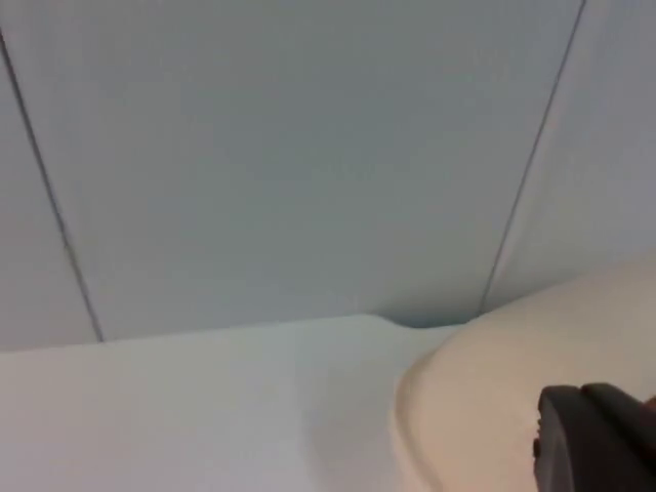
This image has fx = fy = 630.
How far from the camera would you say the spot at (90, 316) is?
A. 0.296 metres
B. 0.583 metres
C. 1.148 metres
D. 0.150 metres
B
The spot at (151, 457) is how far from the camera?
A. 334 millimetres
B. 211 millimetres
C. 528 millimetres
C
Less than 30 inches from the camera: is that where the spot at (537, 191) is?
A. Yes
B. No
A
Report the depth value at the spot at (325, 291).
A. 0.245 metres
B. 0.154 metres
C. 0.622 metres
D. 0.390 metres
C
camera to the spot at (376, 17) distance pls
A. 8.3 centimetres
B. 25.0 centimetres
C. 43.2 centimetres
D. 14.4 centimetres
C
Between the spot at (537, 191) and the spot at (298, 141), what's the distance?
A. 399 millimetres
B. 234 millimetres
B
